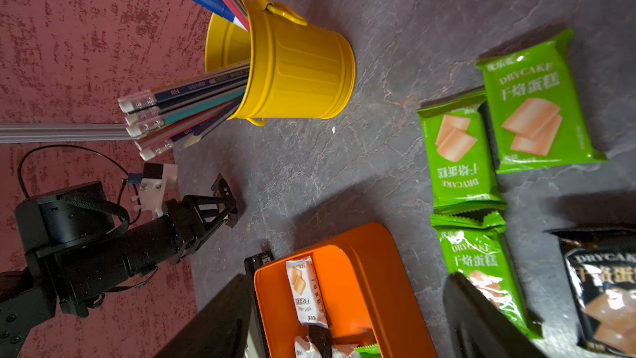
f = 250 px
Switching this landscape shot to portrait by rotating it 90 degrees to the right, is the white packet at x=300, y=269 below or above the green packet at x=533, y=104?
above
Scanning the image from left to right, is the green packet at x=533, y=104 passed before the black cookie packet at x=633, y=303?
yes
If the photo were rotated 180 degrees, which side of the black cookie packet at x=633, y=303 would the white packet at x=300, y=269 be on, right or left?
right
